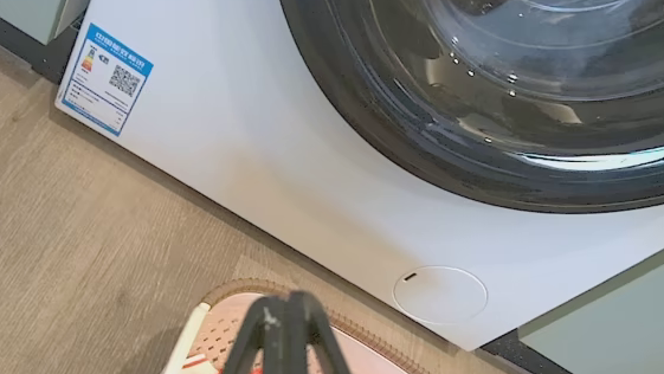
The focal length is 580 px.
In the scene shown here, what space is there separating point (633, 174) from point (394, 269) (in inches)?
11.13

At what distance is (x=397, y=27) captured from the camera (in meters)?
0.491

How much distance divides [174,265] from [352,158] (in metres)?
0.226

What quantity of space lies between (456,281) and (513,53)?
289 millimetres

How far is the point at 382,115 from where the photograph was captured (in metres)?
0.518

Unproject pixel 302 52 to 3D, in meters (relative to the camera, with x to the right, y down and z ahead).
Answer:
(-0.025, -0.112, 0.499)

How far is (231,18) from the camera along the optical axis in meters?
0.521

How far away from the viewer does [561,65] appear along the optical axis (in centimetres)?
51.2

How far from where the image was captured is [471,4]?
1.629 ft

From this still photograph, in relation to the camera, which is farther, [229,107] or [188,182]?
[188,182]

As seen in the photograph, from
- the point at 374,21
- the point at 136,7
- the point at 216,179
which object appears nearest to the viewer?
the point at 374,21

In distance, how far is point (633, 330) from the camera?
72.7 cm

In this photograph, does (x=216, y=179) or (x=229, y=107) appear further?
(x=216, y=179)

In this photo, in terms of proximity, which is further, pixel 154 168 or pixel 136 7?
pixel 154 168

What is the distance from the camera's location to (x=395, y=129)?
0.525 metres

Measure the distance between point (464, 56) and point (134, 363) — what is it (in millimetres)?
408

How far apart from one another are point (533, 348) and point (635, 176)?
356 millimetres

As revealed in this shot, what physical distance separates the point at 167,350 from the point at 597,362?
1.877 ft

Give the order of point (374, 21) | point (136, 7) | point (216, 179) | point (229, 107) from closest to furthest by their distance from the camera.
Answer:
point (374, 21) → point (136, 7) → point (229, 107) → point (216, 179)

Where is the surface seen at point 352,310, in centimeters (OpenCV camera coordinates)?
(2.6, 15.9, 74.3)

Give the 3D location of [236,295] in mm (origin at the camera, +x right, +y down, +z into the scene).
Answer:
(-78, 88, 465)

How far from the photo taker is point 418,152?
0.535 meters

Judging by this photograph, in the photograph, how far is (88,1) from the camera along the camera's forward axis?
548 millimetres
